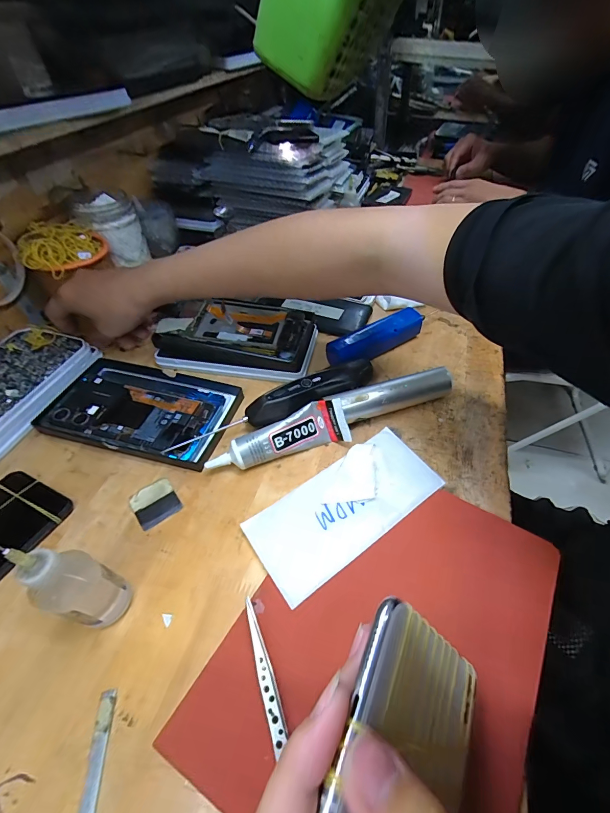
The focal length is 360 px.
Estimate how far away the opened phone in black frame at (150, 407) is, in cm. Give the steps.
Opposite edges: (54, 400), (219, 440)
Real size ≈ 18.0 cm
Apparent size = sqrt((219 - 54)^2 + (440 - 400)^2) = 170 px
Distance = focal length * real size / apparent size = 360 * 18.0 / 170 = 38.1 cm
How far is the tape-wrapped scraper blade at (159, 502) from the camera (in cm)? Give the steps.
Opposite edges: (134, 515), (175, 491)
Real size ≈ 4.2 cm
Apparent size = sqrt((175 - 134)^2 + (515 - 491)^2) = 48 px
Distance = focal length * real size / apparent size = 360 * 4.2 / 48 = 31.5 cm
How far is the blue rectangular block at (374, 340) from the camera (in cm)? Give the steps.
Opposite edges: (327, 361), (423, 318)
Real size ≈ 13.1 cm
Apparent size = sqrt((423 - 327)^2 + (361 - 318)^2) = 105 px
Distance = focal length * real size / apparent size = 360 * 13.1 / 105 = 44.9 cm
